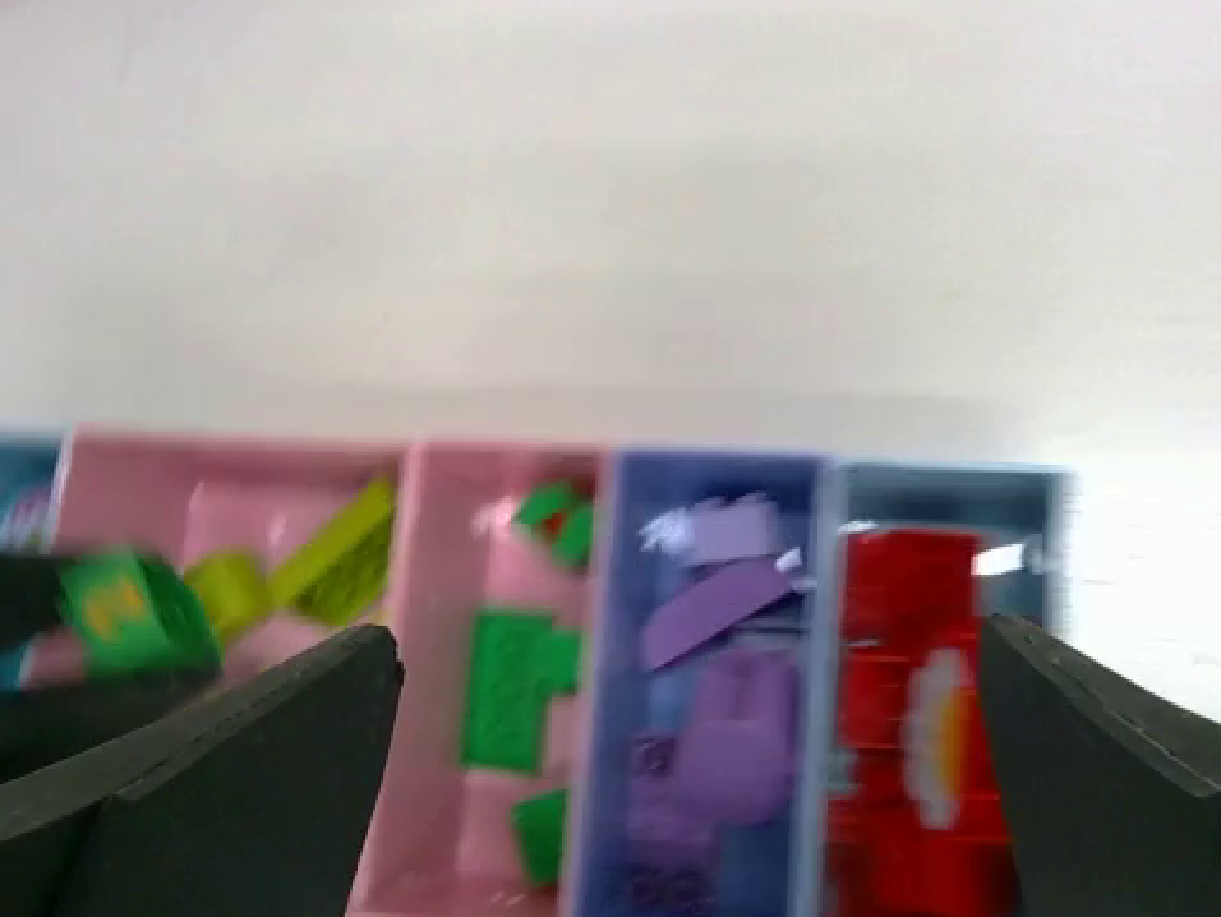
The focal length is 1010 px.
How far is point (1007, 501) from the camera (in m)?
0.347
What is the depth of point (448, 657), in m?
0.386
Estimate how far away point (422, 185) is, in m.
0.462
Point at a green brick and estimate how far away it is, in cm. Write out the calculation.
Location: (542, 816)
Endpoints: (540, 795), (540, 885)
Span in pixels = 885 - 795 = 90 px
Real span: about 3.4 cm
Distance = focal length * real span / span in pixels = 1010 * 3.4 / 90 = 38.2 cm
